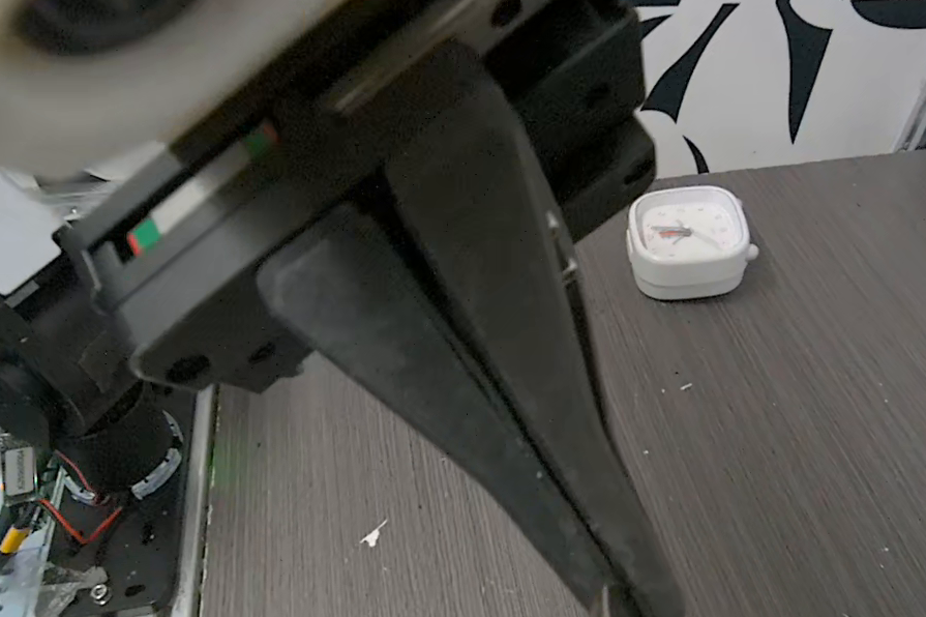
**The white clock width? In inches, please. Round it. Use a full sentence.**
Edge to edge, the white clock spans 4 inches.

